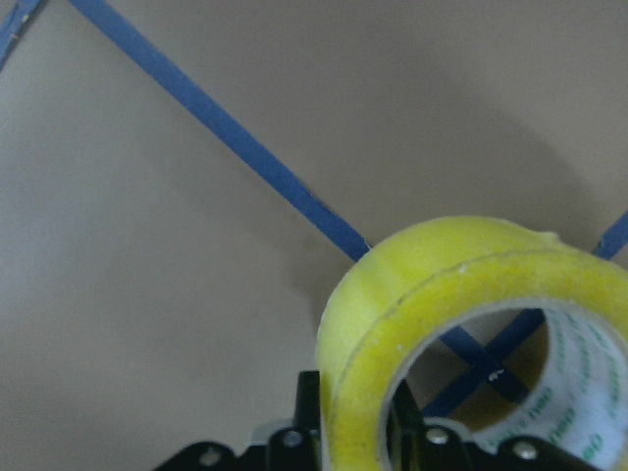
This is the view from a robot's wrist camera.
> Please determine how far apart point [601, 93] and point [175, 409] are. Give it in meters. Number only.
0.223
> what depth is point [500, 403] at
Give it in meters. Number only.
0.197
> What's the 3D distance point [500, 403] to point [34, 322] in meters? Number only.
0.209
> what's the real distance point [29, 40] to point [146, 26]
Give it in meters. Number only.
0.049
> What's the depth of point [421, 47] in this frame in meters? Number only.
0.174
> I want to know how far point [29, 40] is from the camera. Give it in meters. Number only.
0.181
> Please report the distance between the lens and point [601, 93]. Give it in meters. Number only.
0.174
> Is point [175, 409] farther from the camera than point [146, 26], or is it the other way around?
point [175, 409]
